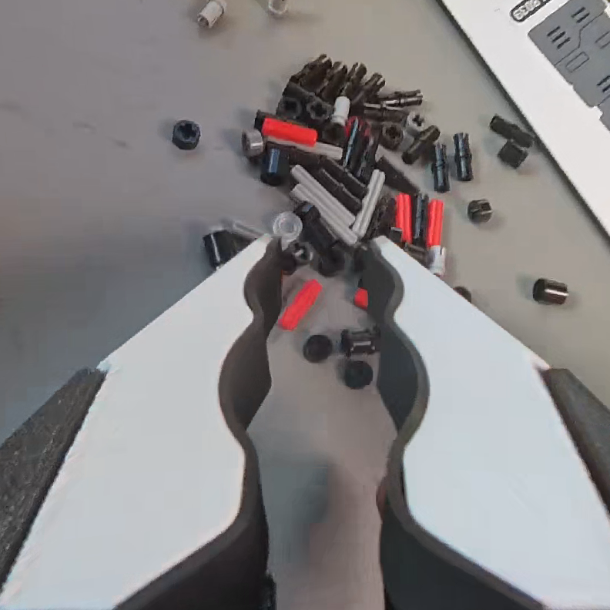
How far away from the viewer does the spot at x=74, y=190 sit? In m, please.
Approximately 0.164m.

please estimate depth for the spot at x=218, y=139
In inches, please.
Depth: 7.1in.

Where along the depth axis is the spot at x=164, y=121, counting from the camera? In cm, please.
The camera is 17.8cm from the spot at x=164, y=121.

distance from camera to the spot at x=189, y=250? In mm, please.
Somewhere near 168mm.

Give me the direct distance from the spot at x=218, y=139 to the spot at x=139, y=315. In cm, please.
About 5.8cm, straight-line.

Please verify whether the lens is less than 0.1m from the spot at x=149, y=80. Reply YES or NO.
NO.

